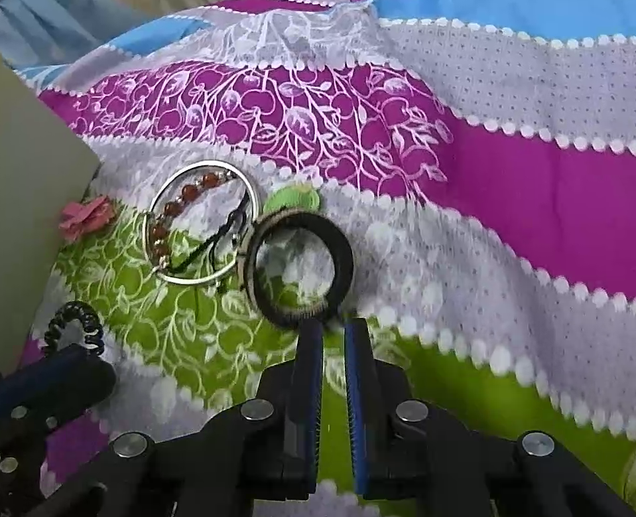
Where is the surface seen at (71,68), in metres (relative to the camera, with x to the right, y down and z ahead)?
(-0.241, -0.178, 0.310)

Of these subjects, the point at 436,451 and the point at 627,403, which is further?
the point at 627,403

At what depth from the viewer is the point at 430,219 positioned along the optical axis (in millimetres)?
142

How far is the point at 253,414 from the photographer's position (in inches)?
3.14

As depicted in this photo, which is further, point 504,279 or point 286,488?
point 504,279

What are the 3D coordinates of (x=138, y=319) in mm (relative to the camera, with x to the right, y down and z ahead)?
(-82, 29, 174)

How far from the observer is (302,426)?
77 mm

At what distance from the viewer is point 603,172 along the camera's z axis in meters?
0.14

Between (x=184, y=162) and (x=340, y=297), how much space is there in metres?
0.12

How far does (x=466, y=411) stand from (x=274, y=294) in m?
0.09

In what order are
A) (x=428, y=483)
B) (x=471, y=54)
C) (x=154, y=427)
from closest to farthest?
(x=428, y=483) → (x=154, y=427) → (x=471, y=54)

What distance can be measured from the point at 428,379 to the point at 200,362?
90 millimetres

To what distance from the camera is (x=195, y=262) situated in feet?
0.59

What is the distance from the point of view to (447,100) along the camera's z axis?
17.4 centimetres

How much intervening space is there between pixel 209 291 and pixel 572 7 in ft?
0.75

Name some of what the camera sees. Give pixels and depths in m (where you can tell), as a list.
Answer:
- black spiral hair tie (75, 324)
- woven black-and-tan bangle (302, 270)
- pink bow clip (86, 218): 0.203 m
- red bead bracelet (173, 210)

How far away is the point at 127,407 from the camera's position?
158mm

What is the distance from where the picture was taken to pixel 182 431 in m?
0.15
